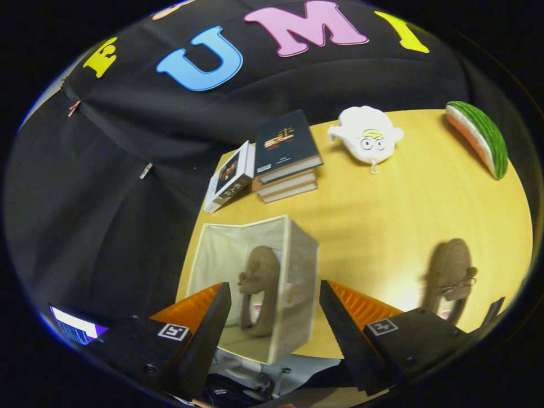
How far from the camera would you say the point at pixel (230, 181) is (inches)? About 20.7 inches.
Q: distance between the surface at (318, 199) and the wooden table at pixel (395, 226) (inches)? ~8.2 inches
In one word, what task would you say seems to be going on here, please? Tidying
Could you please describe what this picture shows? A gripper is held over a light wooden table with a pale open bin, brown plush toys, a stack of books, a white plush toy with a face and a watermelon-slice toy, in front of a black cloth with colourful letters.
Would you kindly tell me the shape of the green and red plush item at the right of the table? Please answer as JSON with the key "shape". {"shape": "wedge"}
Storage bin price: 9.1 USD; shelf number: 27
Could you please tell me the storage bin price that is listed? The listed storage bin price is 9.1 USD.
